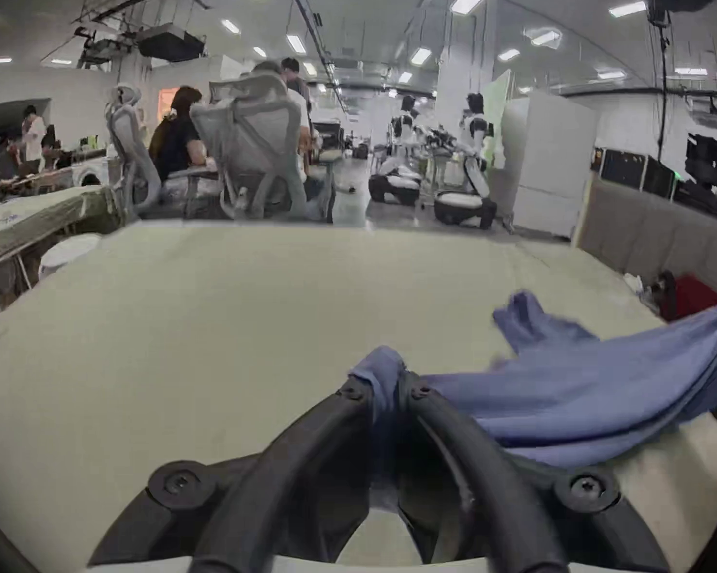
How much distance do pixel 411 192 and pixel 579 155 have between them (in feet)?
7.503

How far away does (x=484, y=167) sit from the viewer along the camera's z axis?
2.720 meters

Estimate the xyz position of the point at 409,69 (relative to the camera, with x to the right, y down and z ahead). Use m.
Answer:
(1.217, -5.518, 5.486)

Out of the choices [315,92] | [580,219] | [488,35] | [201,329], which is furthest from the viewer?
[315,92]

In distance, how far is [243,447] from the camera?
256 mm

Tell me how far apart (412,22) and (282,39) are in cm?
323.0

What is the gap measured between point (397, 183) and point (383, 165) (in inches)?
13.81

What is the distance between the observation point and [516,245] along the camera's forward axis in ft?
3.129

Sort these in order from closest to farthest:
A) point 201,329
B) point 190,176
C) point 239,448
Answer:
point 239,448
point 201,329
point 190,176

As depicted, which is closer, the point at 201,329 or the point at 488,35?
the point at 201,329

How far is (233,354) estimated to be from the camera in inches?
15.01

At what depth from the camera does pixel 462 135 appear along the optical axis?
8.239 ft

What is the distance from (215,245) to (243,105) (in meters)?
0.527

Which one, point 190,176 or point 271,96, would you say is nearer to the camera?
point 271,96

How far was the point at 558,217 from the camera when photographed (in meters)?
2.736

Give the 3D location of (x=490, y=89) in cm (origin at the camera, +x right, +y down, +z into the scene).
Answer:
(193.1, -291.8, 307.0)

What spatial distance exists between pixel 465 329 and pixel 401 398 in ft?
1.376

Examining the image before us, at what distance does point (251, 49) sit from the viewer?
16.019ft

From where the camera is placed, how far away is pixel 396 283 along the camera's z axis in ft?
2.038

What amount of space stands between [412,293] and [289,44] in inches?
303.17

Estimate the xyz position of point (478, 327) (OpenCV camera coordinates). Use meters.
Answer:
(0.223, 0.080, 0.484)

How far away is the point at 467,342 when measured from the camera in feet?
1.457
